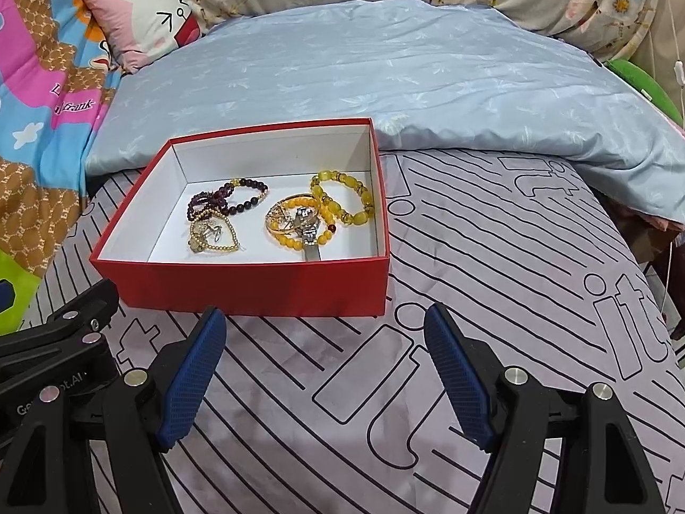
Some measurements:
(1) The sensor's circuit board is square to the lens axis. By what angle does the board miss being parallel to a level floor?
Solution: 39 deg
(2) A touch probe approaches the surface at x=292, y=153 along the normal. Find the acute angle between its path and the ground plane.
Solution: 5 deg
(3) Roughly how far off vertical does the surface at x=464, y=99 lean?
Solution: 87 deg
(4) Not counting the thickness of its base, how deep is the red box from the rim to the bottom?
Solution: 63 mm
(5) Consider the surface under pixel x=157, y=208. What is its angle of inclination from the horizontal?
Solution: 89 deg
